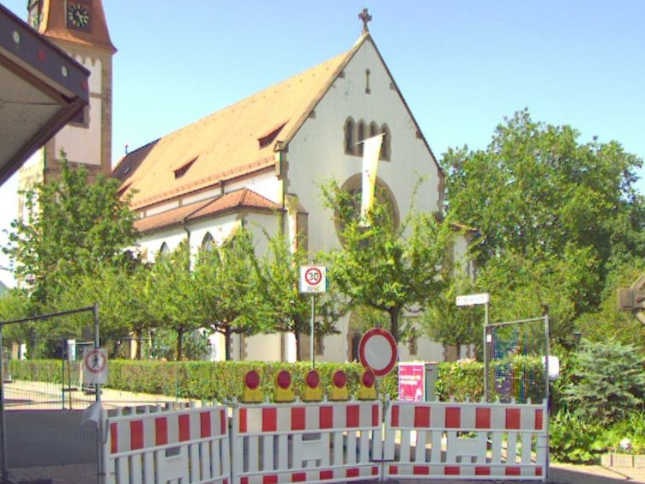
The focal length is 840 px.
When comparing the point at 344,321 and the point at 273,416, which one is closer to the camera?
the point at 273,416

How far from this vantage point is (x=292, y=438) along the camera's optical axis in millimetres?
15964

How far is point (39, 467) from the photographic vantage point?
36.8 ft

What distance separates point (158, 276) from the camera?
29300 mm

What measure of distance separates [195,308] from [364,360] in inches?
586

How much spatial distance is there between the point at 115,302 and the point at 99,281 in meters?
3.84

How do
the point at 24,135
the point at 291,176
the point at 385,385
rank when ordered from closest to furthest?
1. the point at 24,135
2. the point at 385,385
3. the point at 291,176

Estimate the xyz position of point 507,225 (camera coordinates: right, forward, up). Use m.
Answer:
(13.33, 65.37, 1.02)

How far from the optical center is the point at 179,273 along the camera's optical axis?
80.9 feet

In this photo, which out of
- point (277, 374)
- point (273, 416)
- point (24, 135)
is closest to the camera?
point (24, 135)

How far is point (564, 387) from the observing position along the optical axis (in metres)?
14.9

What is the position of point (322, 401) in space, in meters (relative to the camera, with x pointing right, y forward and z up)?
(-0.02, 9.71, -1.76)

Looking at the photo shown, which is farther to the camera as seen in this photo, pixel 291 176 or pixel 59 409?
pixel 291 176

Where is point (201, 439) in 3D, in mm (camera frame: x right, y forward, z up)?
(-1255, 8440, -1941)

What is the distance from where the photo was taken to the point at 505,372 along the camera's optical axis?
14747mm

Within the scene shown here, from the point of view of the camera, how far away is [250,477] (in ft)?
29.5

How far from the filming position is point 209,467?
27.8 ft

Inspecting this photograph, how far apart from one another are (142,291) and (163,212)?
24523 mm

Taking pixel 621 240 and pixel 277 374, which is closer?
pixel 277 374

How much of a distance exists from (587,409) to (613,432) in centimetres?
172

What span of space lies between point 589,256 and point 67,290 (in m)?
39.3

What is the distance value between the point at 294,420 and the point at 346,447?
220 inches

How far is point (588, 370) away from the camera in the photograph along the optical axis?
1463cm
